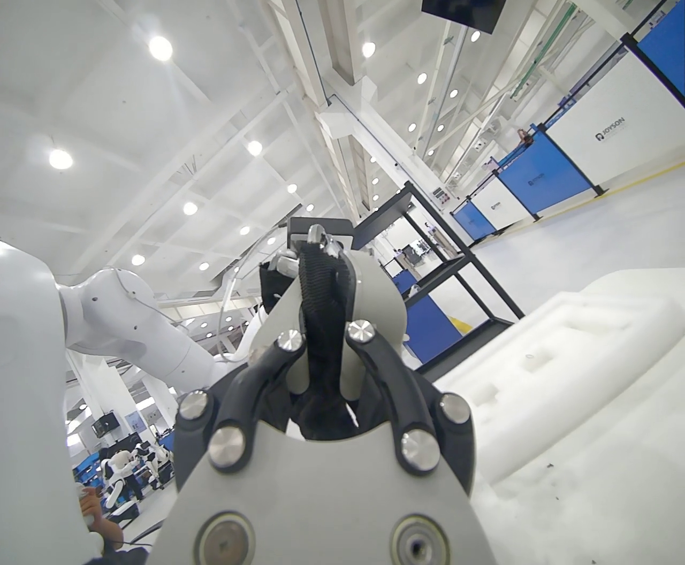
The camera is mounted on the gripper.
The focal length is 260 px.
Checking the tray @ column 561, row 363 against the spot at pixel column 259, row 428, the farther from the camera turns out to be the tray @ column 561, row 363.
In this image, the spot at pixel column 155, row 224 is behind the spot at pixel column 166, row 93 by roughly 4.3 feet.
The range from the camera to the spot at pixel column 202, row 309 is 20.4 feet.
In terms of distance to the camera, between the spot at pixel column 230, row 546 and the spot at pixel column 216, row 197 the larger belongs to the spot at pixel column 216, row 197.
